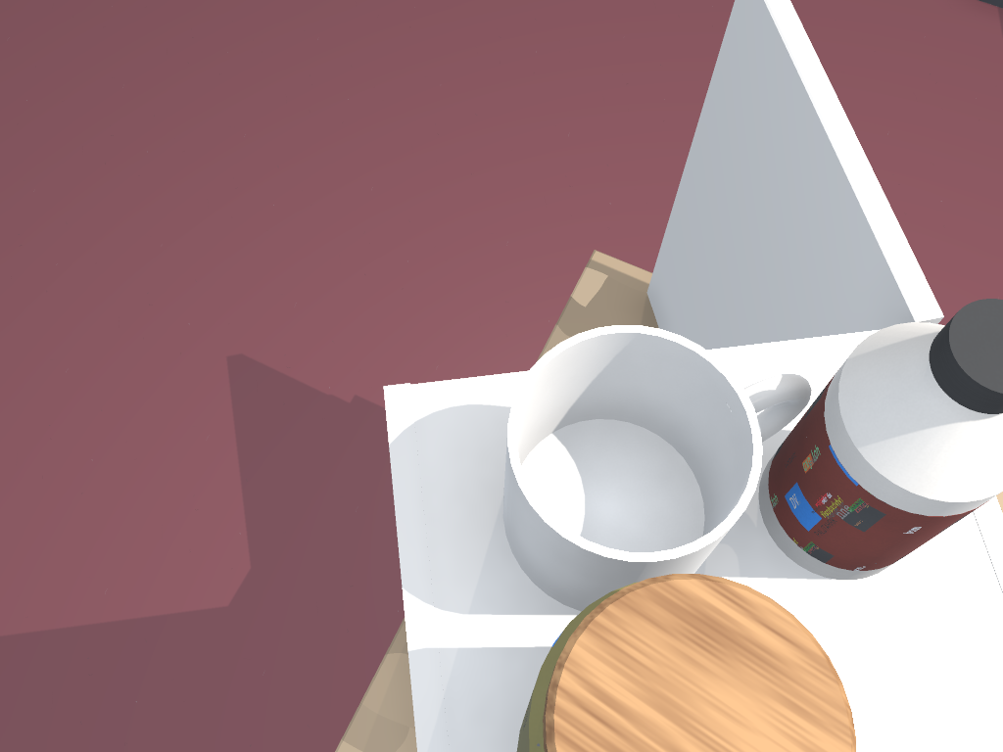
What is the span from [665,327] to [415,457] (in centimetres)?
45.7

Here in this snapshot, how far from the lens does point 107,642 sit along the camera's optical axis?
1367mm

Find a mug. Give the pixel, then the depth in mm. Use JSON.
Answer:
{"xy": [632, 458], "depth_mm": 393}

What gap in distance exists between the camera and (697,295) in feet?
2.339

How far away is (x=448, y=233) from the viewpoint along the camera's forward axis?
1.680 m

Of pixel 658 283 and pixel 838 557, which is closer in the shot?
pixel 838 557

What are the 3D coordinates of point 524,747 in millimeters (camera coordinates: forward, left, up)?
(278, -7, -108)

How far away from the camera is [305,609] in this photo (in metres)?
1.392

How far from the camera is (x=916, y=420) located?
281 millimetres

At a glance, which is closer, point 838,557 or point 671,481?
point 838,557

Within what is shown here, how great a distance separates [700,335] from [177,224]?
121.8 centimetres

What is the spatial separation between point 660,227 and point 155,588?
3.346 ft

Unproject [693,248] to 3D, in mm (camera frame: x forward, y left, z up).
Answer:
(701, -141, 94)

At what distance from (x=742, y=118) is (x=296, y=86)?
1415 millimetres

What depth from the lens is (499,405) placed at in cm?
40.7

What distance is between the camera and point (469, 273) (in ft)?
5.396

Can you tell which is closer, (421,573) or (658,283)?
(421,573)

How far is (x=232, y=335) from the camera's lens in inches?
62.40
